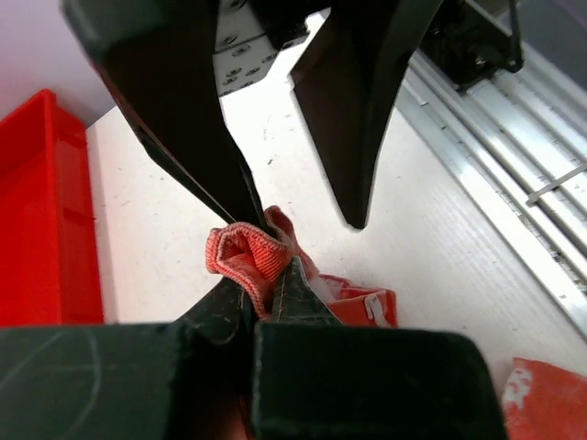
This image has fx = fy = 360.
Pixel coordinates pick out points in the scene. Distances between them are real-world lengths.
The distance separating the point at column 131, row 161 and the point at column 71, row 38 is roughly 20 cm.
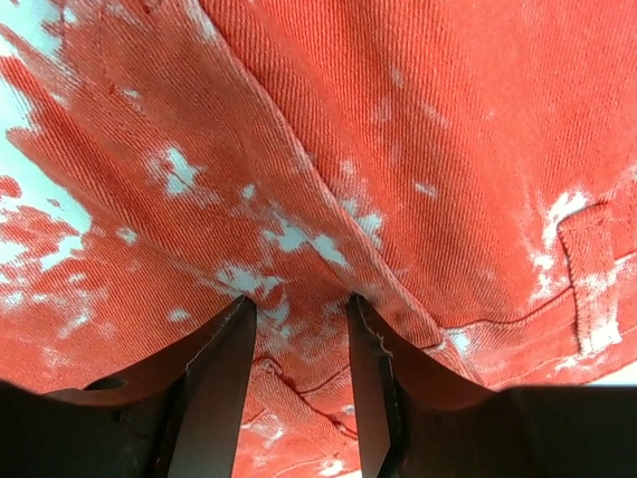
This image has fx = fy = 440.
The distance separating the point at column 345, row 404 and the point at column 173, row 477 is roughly 12 cm.
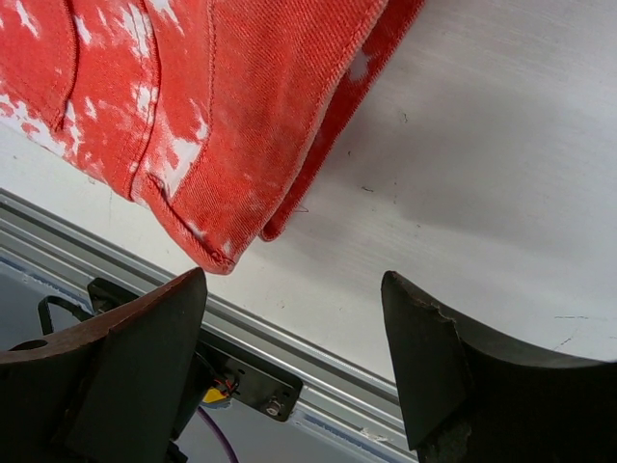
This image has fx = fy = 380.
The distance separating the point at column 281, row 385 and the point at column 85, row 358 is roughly 25 cm.
